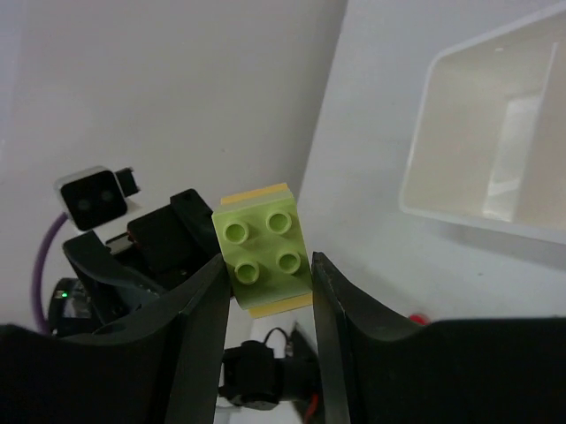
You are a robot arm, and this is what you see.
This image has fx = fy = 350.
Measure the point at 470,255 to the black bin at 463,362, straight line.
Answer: I can't see the black bin here.
Give the pixel coordinates of the stacked lego.
Answer: 263,252
